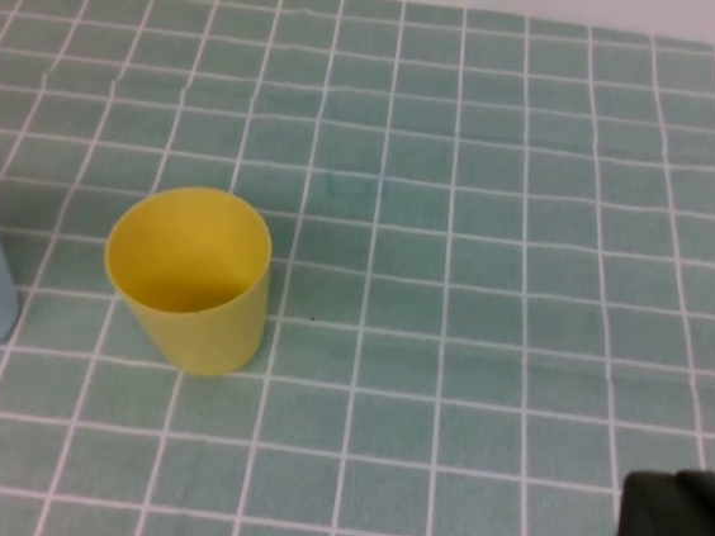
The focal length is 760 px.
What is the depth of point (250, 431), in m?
0.416
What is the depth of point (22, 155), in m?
0.509
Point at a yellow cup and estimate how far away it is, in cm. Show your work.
Location: (188, 254)
Edges: (188, 188), (188, 371)
Size in pixels = 371 - 188 = 183 px
Real size: about 10.0 cm
Distance = focal length * real size / size in pixels = 760 * 10.0 / 183 = 41.5 cm
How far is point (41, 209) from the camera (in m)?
0.486
